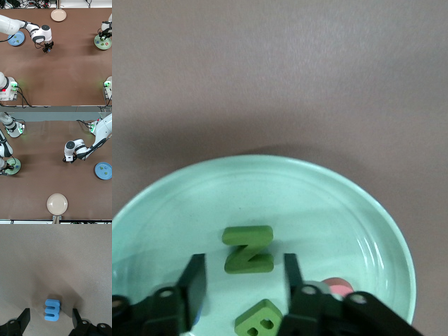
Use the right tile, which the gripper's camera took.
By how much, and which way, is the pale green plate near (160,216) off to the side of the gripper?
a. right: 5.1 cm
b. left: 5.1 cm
b.
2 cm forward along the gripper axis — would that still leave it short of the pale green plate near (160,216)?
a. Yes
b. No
b.
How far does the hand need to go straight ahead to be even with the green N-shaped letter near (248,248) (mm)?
9 mm
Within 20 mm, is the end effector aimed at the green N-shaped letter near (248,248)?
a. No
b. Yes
b.
